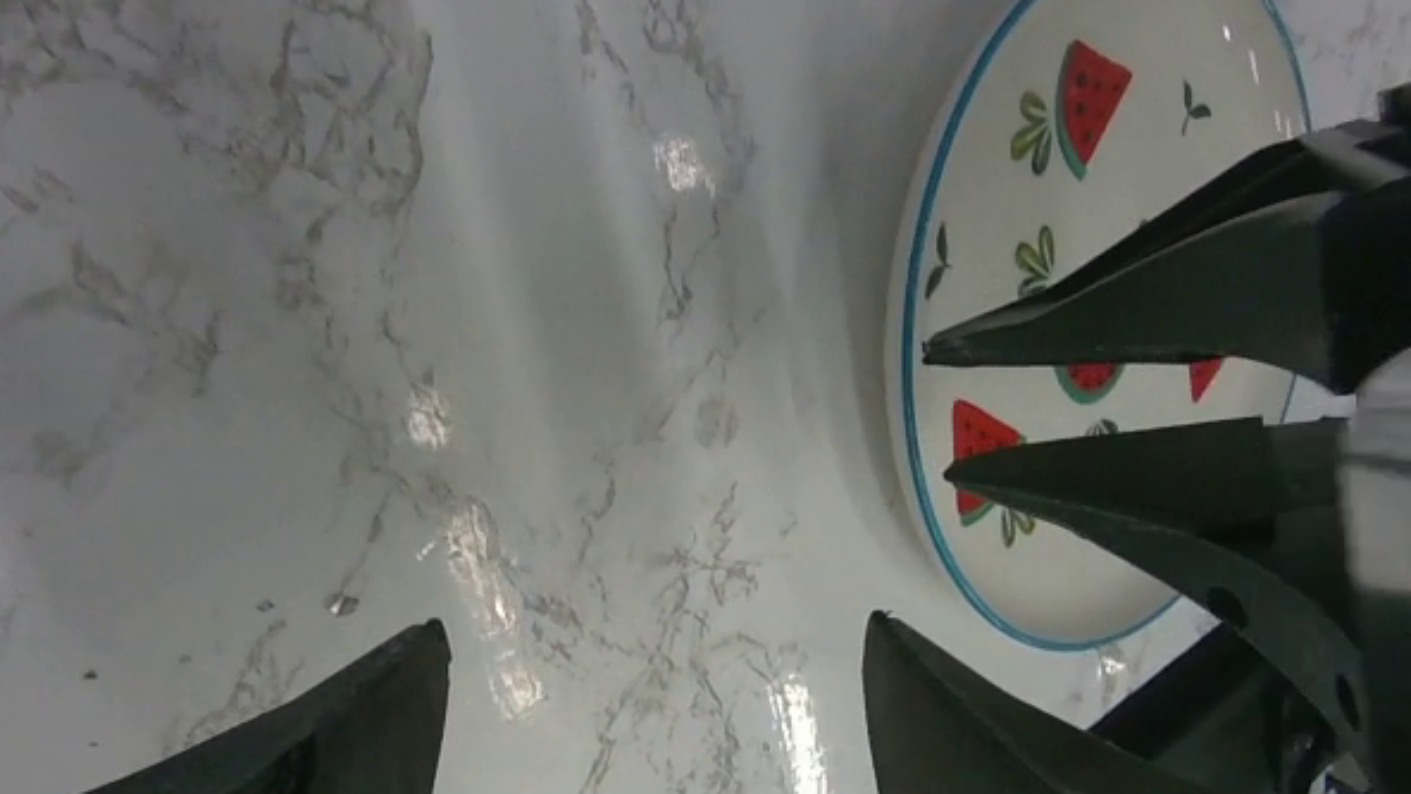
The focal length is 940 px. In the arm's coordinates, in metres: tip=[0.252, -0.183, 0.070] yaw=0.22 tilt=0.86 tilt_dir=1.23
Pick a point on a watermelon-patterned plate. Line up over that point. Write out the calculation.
Watermelon-patterned plate: at (1138, 70)
Spot straight below the gripper: (501, 567)
Offset right in the image ≈ 0.202 m
Offset up in the image ≈ 0.129 m
Image right, in the arm's axes = (cos(yaw), sin(yaw)) = (cos(0.22), sin(0.22)) = (0.976, 0.218)
Image up, in the arm's axes = (-sin(yaw), cos(yaw)) = (-0.218, 0.976)
Move = offset right * image right + offset up * image up = 0.202 * (0.976, 0.218) + 0.129 * (-0.218, 0.976) = (0.169, 0.170) m
New position = tip + move = (0.252, -0.183) + (0.169, 0.170) = (0.421, -0.013) m
Length of the move = sqrt(0.169^2 + 0.170^2) = 0.240 m
Lined up to begin with (within 0.02 m)? 0.240 >= 0.02, so no
